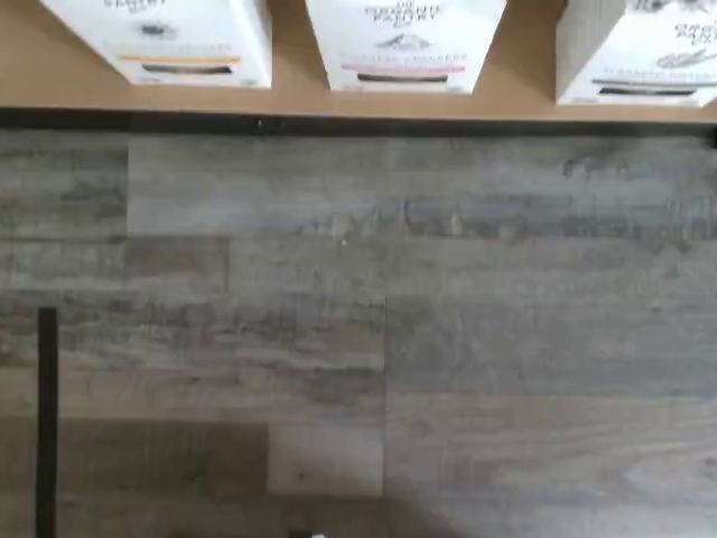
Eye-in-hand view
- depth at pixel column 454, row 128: 639 millimetres.
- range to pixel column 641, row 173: 635 millimetres.
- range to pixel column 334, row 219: 640 millimetres.
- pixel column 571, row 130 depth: 632 millimetres.
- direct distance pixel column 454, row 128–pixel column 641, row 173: 179 millimetres.
